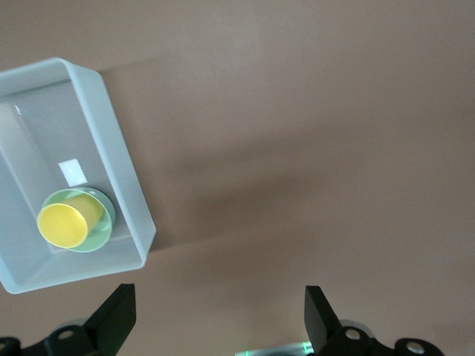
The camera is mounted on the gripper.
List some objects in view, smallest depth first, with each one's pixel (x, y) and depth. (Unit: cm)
1. yellow cup: [67, 223], 45.0 cm
2. light blue plastic bin: [59, 129], 49.0 cm
3. light green bowl: [99, 235], 51.0 cm

